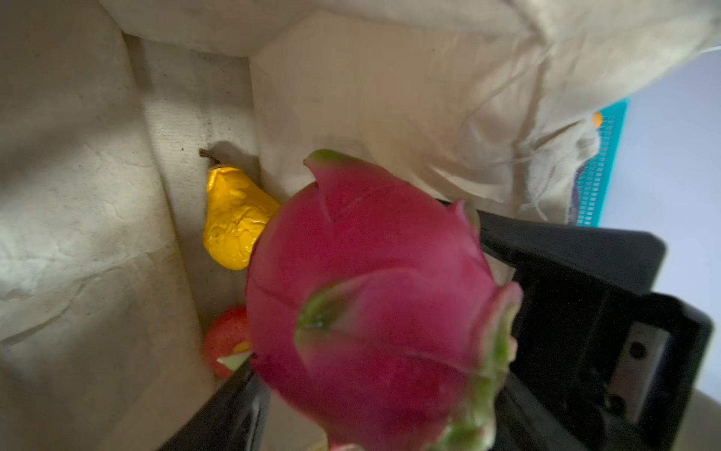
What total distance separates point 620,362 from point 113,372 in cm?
27.5

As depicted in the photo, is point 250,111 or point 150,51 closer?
point 150,51

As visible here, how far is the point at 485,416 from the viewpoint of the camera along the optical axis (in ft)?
0.193

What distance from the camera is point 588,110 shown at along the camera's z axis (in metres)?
0.074

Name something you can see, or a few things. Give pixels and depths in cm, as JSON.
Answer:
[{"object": "red toy fruit", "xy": [226, 339], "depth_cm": 21.8}, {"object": "yellow toy fruit", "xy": [234, 218], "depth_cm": 19.5}]

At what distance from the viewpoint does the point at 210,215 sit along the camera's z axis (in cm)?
20.1

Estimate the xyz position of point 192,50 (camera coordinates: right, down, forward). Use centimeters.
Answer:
(-13.5, -12.7, 19.8)

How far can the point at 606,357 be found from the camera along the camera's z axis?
0.348 ft

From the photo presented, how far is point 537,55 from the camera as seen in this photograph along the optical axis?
6.2cm

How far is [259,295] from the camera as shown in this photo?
7.3cm

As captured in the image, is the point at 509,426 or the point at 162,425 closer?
the point at 509,426

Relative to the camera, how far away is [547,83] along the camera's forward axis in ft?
0.215

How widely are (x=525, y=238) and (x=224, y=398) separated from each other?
0.362 feet

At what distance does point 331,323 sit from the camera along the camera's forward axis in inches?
2.46

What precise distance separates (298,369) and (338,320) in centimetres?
1.8

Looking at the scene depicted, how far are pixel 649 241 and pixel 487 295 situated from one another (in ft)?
0.236

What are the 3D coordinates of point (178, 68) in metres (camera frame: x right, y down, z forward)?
(-0.146, -0.113, 0.198)

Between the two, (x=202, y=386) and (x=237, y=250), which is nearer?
(x=237, y=250)
